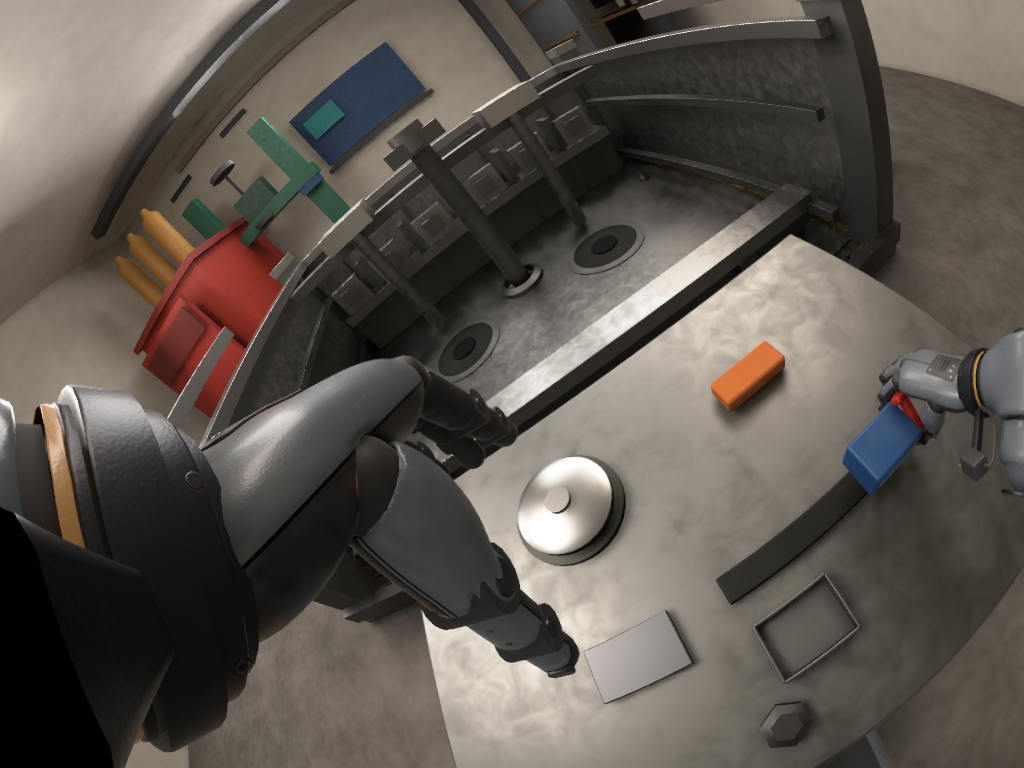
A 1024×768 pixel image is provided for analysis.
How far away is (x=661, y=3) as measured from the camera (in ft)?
3.90

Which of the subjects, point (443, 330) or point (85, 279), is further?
point (85, 279)

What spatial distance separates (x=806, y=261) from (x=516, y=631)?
775 mm

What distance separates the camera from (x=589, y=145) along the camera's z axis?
2.60 metres

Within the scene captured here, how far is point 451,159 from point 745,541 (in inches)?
95.69

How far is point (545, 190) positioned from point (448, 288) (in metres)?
1.10

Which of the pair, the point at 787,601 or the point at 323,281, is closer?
the point at 787,601

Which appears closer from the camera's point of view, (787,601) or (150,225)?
(787,601)

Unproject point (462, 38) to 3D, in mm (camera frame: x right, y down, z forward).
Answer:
(-801, -5588, 4543)

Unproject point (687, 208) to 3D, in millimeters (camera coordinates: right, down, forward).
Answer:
(1071, -1071, 2055)

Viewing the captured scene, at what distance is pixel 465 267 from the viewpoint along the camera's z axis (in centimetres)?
299.0

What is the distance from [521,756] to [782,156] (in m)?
2.36

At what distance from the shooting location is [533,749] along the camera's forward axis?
35.7 cm

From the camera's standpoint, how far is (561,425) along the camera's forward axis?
26.98 inches

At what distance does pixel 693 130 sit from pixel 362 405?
2684 mm

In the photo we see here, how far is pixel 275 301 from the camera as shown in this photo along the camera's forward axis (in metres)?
2.24

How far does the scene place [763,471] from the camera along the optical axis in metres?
0.43

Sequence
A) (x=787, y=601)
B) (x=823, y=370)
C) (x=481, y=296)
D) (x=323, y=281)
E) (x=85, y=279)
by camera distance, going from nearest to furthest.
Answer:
(x=787, y=601) < (x=823, y=370) < (x=481, y=296) < (x=323, y=281) < (x=85, y=279)

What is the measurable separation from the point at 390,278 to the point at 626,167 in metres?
2.13

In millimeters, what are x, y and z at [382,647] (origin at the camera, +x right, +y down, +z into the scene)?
(-629, 1281, 1528)

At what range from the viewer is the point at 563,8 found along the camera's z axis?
3.21 metres

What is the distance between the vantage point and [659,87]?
1833 mm

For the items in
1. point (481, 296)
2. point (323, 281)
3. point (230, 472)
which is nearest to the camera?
point (230, 472)
